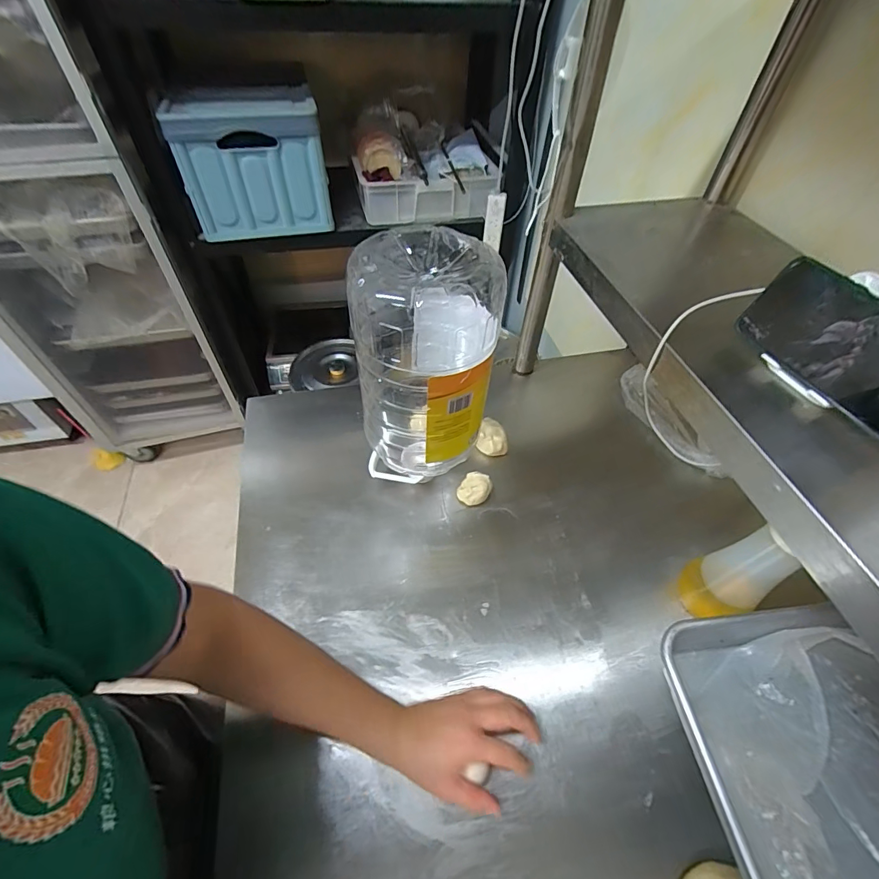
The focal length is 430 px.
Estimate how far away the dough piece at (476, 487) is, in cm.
63.5
